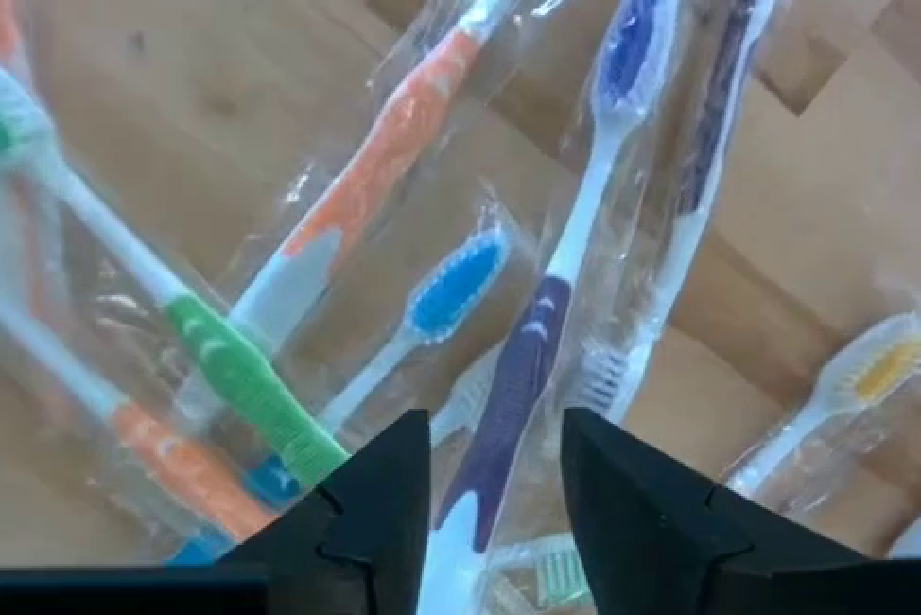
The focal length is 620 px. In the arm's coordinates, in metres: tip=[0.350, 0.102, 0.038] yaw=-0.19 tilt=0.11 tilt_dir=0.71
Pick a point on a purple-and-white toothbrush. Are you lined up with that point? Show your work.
Purple-and-white toothbrush: pixel (515, 360)
Spot straight below the gripper: (491, 388)
Offset right in the image ≈ 0.006 m
Offset up in the image ≈ 0.006 m
Image right, in the arm's axes = (cos(yaw), sin(yaw)) = (cos(-0.19), sin(-0.19)) = (0.982, -0.189)
Image up, in the arm's axes = (-sin(yaw), cos(yaw)) = (0.189, 0.982)
Move = offset right × image right + offset up × image up = 0.006 × (0.982, -0.189) + 0.006 × (0.189, 0.982) = (0.007, 0.005) m
Goal = tip + move = (0.350, 0.102) + (0.007, 0.005) = (0.357, 0.107) m
Length of the move = √(0.007² + 0.005²) = 0.009 m
Lined up (within 0.02 m)? 0.009 < 0.02, so yes
